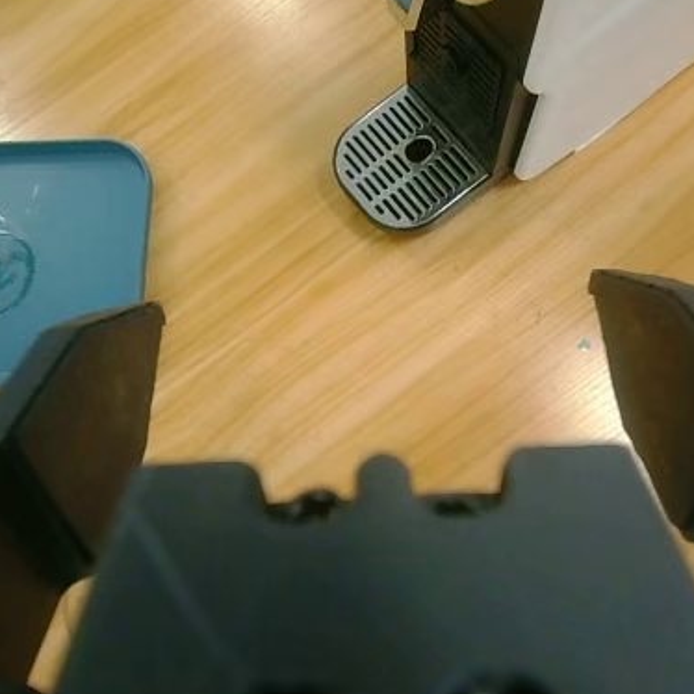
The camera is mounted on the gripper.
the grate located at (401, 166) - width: 0.083 meters
